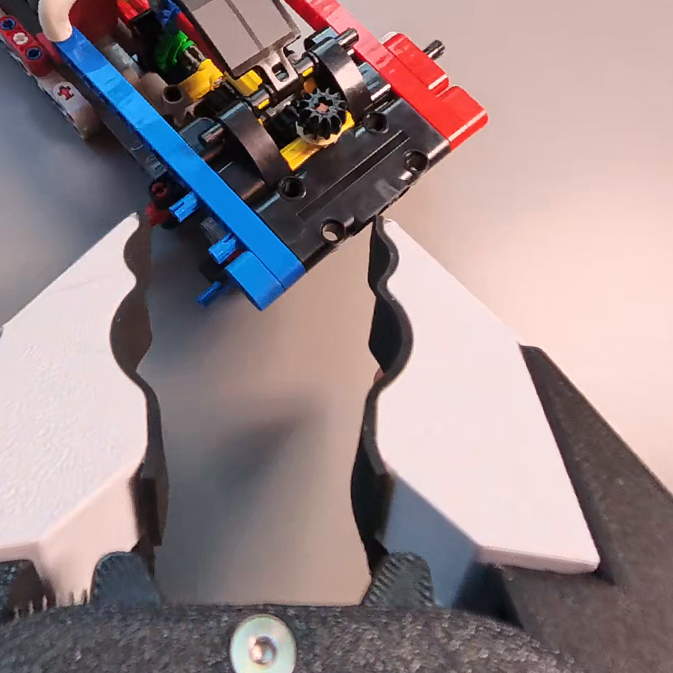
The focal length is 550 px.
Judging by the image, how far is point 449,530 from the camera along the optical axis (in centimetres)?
7.0

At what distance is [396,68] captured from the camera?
154mm

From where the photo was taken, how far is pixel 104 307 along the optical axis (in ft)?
0.306

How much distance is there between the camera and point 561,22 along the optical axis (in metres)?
0.231

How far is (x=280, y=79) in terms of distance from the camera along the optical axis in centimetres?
14.0

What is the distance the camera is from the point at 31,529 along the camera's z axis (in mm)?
62

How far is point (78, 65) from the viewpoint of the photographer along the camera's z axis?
0.443 feet

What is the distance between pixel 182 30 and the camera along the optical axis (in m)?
0.159
